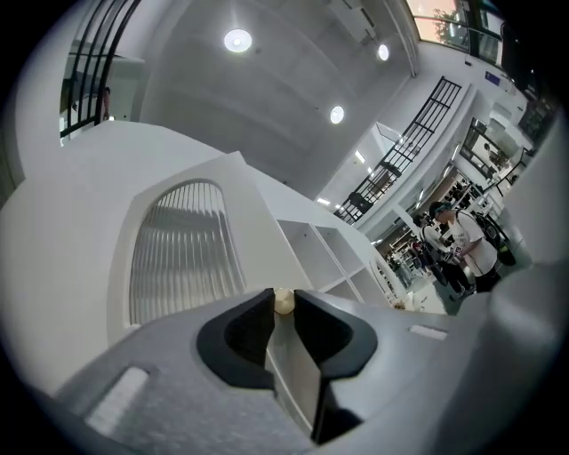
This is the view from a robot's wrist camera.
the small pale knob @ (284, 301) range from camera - 10 centimetres
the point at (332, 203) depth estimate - 574 centimetres
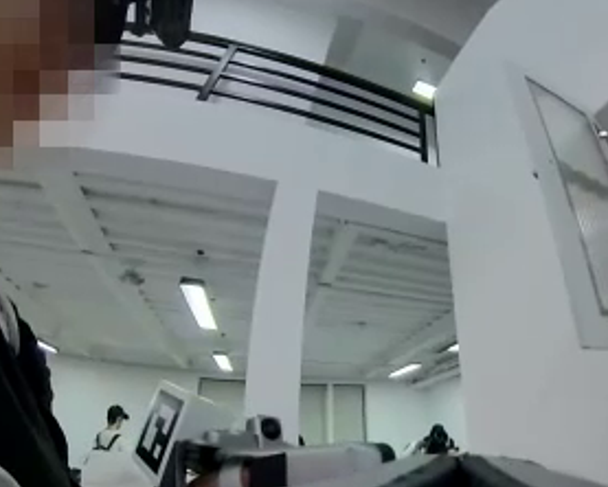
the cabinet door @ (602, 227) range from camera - 40 centimetres
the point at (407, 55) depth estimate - 366 centimetres
